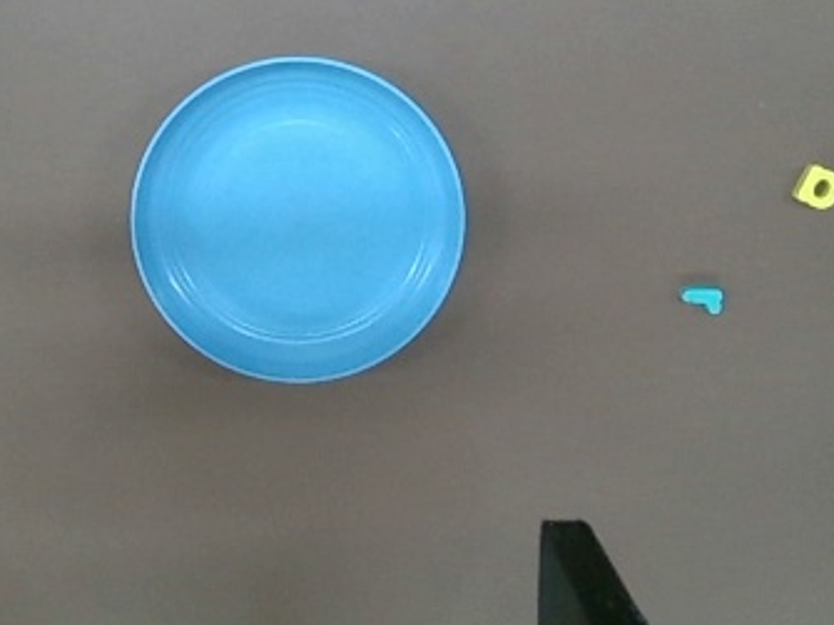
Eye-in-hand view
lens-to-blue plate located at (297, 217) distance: 59 centimetres
